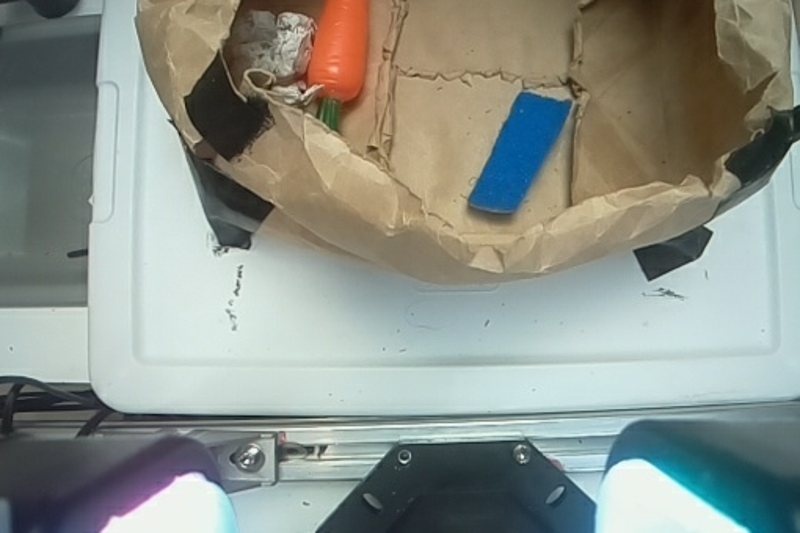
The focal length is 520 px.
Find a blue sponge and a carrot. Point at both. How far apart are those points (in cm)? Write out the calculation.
Blue sponge: pixel (521, 152), depth ≈ 27.4 cm
Carrot: pixel (339, 18), depth ≈ 27.1 cm
Gap across the image ≈ 12.1 cm
Depth gap = 27.4 − 27.1 = 0.3 cm
Straight-line distance = √(gap across the image² + depth gap²) = √(12.1² + 0.3²) = 12.1 cm
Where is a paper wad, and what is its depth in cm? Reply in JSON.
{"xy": [270, 50], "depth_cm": 26.0}
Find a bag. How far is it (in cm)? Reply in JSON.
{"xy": [201, 14], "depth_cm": 18.1}
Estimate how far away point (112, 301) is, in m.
0.29
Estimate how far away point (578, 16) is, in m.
0.29
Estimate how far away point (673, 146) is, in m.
0.28
